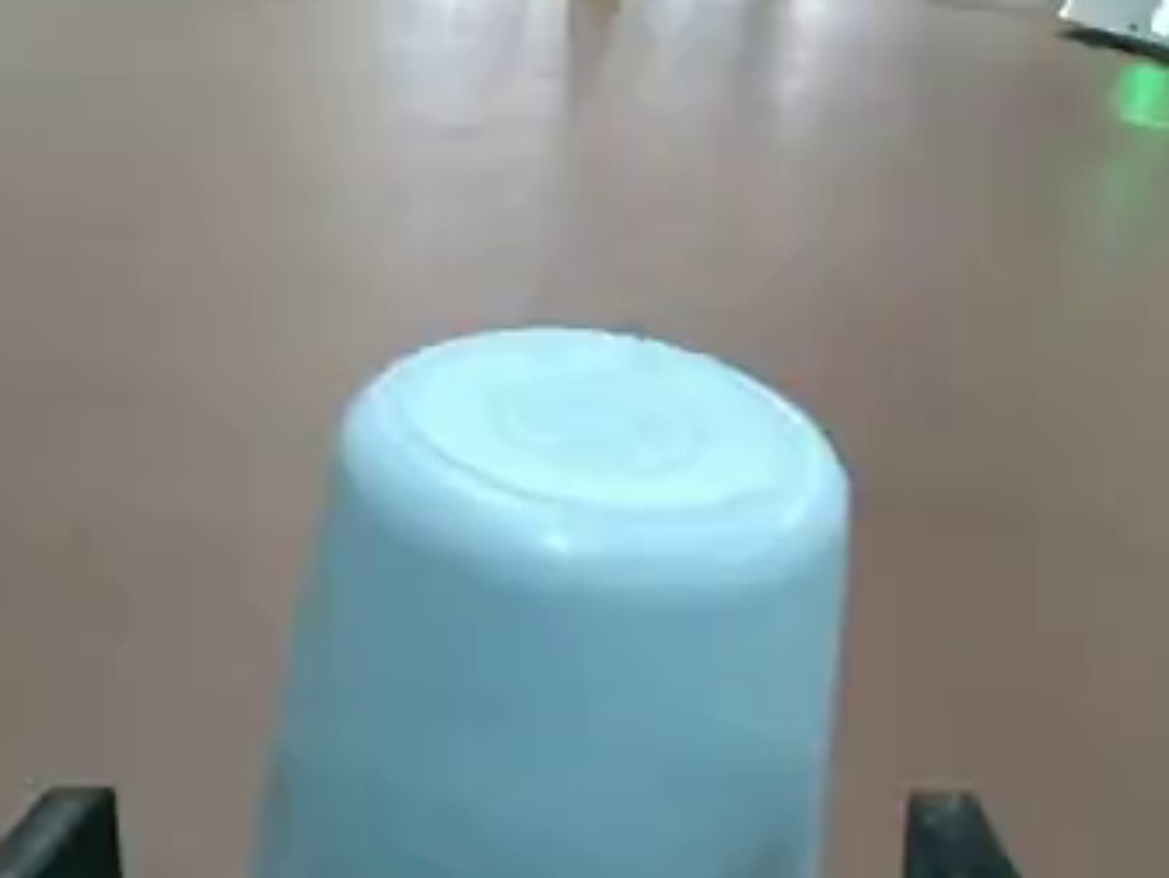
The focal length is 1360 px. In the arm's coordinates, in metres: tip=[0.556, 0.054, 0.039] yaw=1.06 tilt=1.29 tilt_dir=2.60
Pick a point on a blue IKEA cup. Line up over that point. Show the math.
Blue IKEA cup: at (547, 739)
Going straight down, the gripper lands at: (522, 812)
Gap right in the image ≈ 0.001 m
Gap up in the image ≈ -0.016 m, ignoring height (the point only appears above the landing spot because of the viewpoint)
Image right, in the arm's axes = (cos(yaw), sin(yaw)) = (cos(1.06), sin(1.06)) = (0.489, 0.872)
Image up, in the arm's axes = (-sin(yaw), cos(yaw)) = (-0.872, 0.489)
Move = gap right · image right + gap up · image up = 0.001 · (0.489, 0.872) + (-0.016) · (-0.872, 0.489) = (0.014, -0.007) m
Target = tip + move = (0.556, 0.054) + (0.014, -0.007) = (0.570, 0.047) m
Distance to move = √(0.014² + (-0.007)²) = 0.016 m
Lined up to begin with (within 0.02 m)? 0.016 < 0.02, so yes
